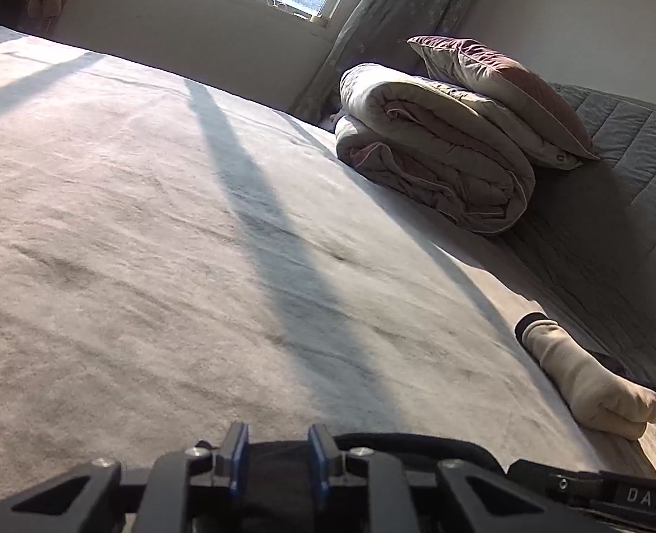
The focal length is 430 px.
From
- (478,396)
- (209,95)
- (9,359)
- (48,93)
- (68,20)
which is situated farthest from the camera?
(68,20)

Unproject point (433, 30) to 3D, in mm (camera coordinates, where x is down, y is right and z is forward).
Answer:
(-1400, 645, 2189)

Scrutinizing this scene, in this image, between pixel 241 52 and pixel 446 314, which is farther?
pixel 241 52

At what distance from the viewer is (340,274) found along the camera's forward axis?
1.288ft

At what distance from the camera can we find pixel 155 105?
67.9 cm

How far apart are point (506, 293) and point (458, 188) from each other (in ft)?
1.443

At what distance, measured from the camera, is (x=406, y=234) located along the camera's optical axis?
0.647m

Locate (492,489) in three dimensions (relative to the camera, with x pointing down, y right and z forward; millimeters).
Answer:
(47, 38, 80)

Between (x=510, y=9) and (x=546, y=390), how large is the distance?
2.161 m

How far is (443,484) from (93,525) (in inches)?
2.93

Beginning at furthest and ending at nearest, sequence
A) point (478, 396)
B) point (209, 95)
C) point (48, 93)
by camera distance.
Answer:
1. point (209, 95)
2. point (48, 93)
3. point (478, 396)

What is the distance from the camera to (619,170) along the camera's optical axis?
3.064ft

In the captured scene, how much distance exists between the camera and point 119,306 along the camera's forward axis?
20.5 cm

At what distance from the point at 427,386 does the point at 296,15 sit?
7.964ft

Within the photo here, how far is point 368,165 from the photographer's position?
0.966 meters

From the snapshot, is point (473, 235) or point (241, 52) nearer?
point (473, 235)

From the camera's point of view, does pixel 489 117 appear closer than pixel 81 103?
No

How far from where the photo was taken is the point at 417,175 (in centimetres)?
99.4

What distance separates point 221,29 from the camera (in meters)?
2.094

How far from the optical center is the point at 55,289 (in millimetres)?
190

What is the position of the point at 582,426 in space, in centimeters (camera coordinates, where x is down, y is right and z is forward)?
(16.1, 28.9, 39.0)

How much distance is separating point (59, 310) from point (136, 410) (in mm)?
70

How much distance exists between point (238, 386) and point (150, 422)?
5.4cm
